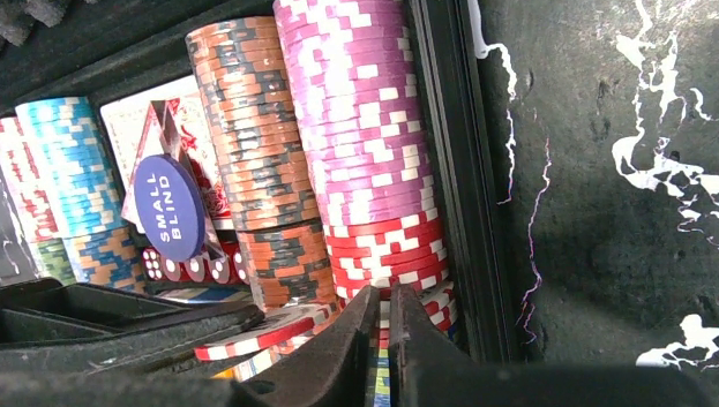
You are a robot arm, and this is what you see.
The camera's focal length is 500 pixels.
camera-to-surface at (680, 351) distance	0.14m
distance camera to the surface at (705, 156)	0.13m
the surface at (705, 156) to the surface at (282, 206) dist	0.13m
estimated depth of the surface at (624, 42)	0.13m
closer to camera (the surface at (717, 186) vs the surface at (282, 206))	the surface at (717, 186)
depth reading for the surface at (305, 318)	0.15m
